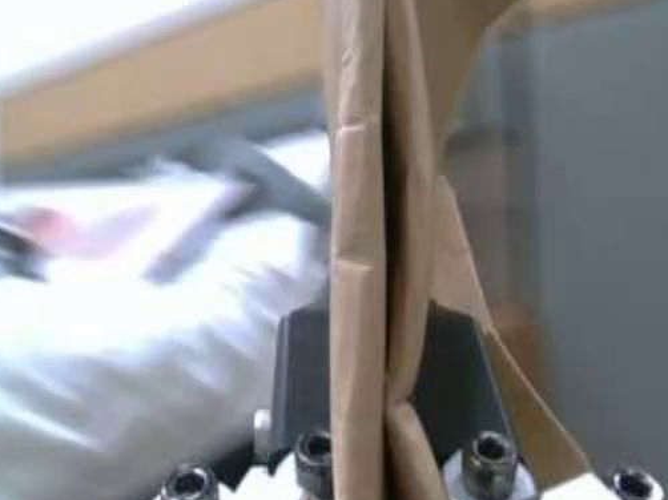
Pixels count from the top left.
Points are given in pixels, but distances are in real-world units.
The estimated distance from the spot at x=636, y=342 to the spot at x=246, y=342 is 0.8 m.
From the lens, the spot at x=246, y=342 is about 1.1 m away.
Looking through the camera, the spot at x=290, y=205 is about 1.4 m away.
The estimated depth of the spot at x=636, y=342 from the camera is 1.4 m.
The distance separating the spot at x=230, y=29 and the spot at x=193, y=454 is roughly 1.2 m.
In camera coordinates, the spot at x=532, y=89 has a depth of 1.5 m.
